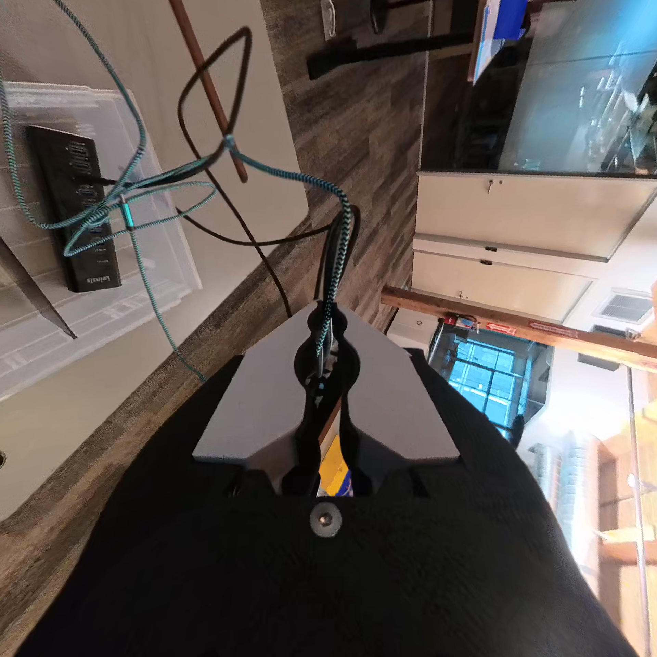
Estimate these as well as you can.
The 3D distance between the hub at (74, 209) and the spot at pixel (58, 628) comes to 393 millimetres.
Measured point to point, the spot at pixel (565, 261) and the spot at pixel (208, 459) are 4747 millimetres apart.
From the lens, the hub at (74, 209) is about 302 millimetres away.
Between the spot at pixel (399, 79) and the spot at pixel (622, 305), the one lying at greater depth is the spot at pixel (622, 305).
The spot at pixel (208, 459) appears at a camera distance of 64 millimetres.
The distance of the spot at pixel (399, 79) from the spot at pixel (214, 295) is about 3033 millimetres.
